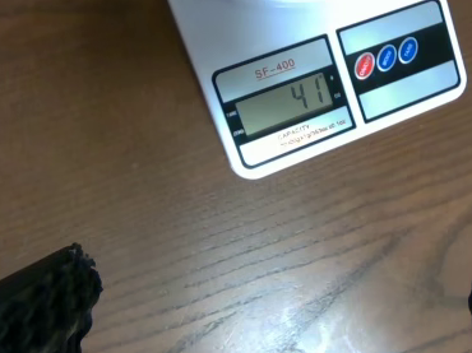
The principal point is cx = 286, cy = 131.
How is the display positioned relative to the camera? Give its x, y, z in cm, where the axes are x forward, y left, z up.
22.6, -0.5, 1.7

